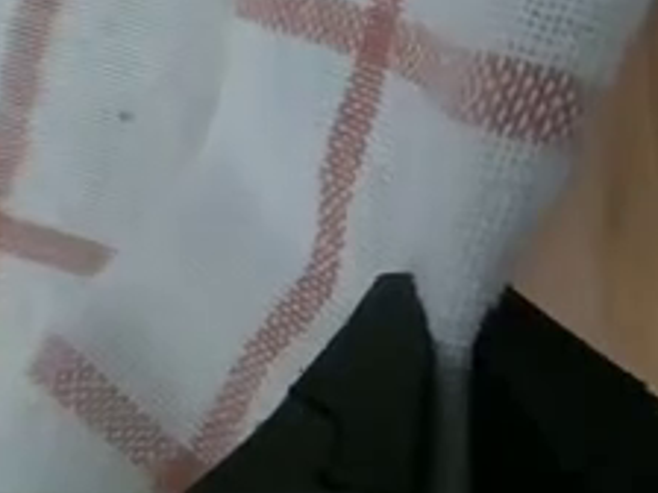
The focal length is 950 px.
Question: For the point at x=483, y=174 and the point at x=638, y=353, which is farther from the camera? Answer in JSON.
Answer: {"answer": "point at x=638, y=353"}

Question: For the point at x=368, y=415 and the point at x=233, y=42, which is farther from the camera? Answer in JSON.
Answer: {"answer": "point at x=233, y=42"}

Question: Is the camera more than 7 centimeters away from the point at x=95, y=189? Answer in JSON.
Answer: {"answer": true}

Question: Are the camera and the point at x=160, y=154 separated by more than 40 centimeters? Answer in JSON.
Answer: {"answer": false}

